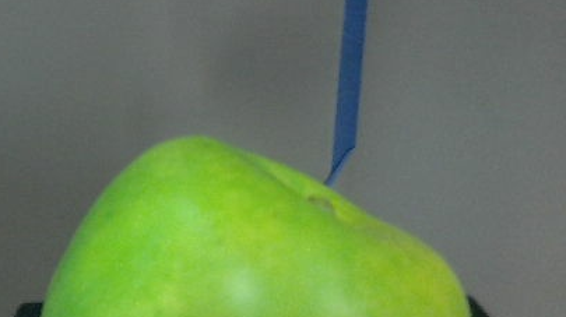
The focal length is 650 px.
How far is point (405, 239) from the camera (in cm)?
18.7
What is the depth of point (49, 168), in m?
0.27
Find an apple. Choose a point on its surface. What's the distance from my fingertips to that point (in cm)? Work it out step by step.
Where the fingertips would meet: pixel (241, 315), depth ≈ 16.0 cm
Apple: pixel (222, 286), depth ≈ 13.3 cm
Ahead = object depth - fingertip depth = 13.3 - 16.0 = -2.7 cm
Right of the fingertips ≈ -0.6 cm
Down from the fingertips ≈ -1.6 cm
Straight-line distance = √(ahead² + right² + down²) = √((-2.7)² + (-0.6)² + (-1.6)²) = 3.2 cm
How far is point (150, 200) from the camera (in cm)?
14.8
